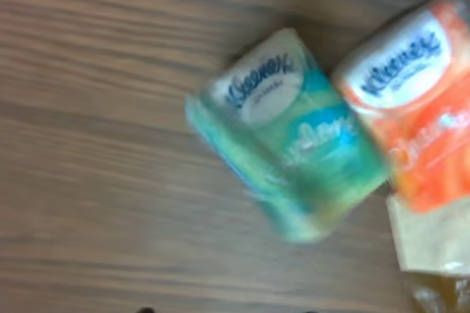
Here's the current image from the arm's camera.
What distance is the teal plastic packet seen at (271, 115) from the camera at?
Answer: 15.5 cm
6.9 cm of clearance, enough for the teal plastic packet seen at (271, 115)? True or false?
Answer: True
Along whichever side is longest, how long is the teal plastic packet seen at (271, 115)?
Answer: 7.9 cm
